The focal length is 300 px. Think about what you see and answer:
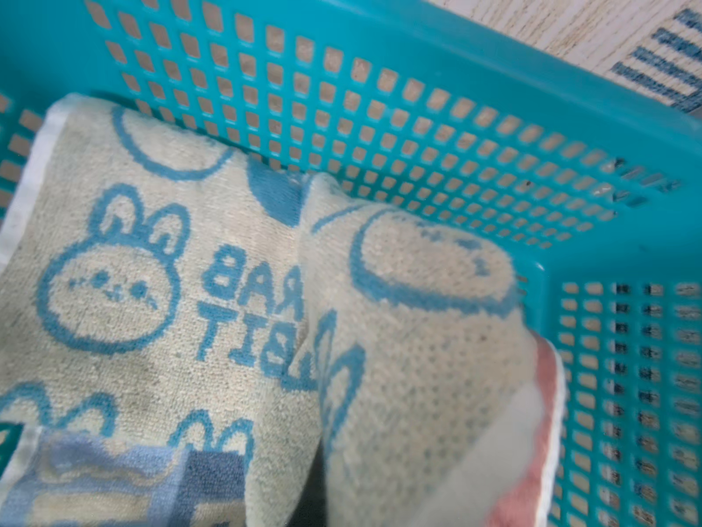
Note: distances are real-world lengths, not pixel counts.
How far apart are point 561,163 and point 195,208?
0.163 meters

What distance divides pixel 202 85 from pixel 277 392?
12.6cm

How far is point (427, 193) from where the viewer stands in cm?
16.1

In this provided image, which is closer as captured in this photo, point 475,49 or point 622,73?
point 475,49

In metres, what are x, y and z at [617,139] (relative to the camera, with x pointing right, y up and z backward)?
(0.097, 0.042, -0.106)

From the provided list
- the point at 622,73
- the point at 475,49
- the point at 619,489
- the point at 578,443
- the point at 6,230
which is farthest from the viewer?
the point at 622,73

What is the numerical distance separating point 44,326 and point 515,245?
25.1 centimetres

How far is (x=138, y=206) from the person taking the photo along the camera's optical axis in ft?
0.435

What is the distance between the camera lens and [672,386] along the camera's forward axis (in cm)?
14.4

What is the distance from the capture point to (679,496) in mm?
132

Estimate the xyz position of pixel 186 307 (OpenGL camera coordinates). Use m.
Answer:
(-0.073, -0.018, -0.133)

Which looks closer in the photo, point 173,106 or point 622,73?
point 173,106

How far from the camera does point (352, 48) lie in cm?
9.7

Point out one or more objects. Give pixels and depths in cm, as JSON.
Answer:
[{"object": "teal-white rabbit towel", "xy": [118, 283], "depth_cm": 12.7}]

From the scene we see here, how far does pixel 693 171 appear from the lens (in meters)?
0.110

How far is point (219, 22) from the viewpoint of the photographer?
0.099m

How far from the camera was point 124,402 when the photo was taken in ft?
0.401
